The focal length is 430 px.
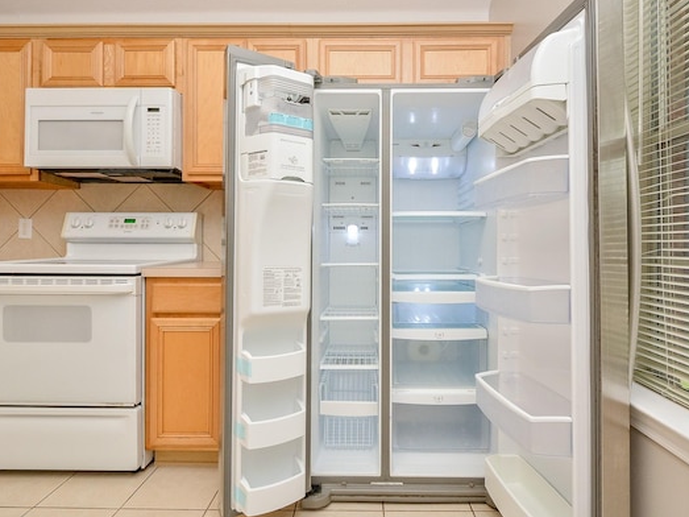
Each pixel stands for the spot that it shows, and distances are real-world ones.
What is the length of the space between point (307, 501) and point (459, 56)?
6.99 ft

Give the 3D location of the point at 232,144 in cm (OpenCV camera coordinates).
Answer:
(-37, -38, 144)

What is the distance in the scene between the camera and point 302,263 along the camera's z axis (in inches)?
60.0

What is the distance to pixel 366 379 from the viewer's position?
204 cm

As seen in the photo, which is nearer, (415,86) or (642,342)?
(642,342)

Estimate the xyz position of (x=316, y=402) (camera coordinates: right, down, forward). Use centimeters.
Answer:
(-11, 58, 175)

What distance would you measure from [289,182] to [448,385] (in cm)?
108

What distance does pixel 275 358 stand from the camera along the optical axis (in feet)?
4.89

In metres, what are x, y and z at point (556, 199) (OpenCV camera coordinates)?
(0.63, -0.18, 1.25)

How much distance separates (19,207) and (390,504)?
263cm

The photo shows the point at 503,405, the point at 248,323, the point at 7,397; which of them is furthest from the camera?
the point at 7,397

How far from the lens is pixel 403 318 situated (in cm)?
203

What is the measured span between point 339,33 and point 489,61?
772 millimetres

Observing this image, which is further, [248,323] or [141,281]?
[141,281]

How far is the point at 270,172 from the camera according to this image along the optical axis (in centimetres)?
142

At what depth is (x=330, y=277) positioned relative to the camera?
7.21 ft

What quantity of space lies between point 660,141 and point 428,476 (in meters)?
1.42

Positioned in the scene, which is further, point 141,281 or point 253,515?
point 141,281

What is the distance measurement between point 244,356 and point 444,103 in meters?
1.26

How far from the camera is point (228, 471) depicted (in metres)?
1.49

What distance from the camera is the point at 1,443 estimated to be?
1937mm

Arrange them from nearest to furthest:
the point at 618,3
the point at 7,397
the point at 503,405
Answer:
the point at 618,3 → the point at 503,405 → the point at 7,397

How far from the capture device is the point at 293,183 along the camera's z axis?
1458 mm
